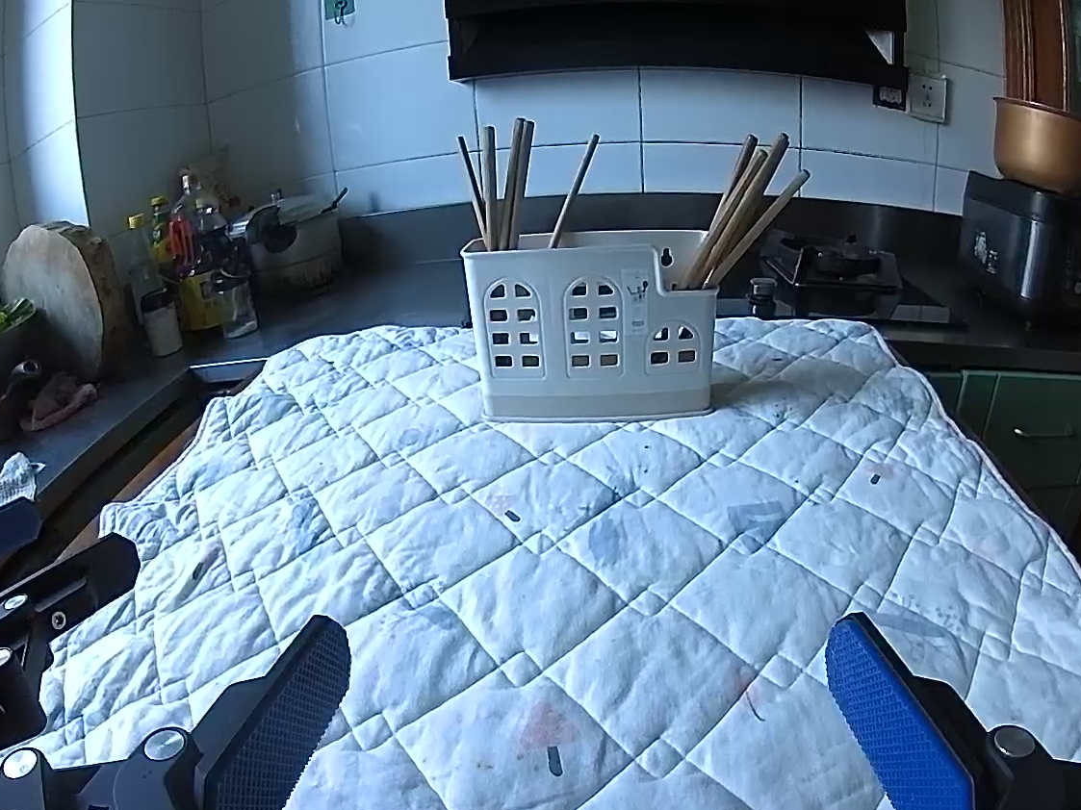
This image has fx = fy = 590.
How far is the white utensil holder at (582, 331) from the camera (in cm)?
46.0
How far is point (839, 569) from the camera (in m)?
0.315
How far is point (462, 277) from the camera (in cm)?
103.4
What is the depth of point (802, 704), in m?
0.240
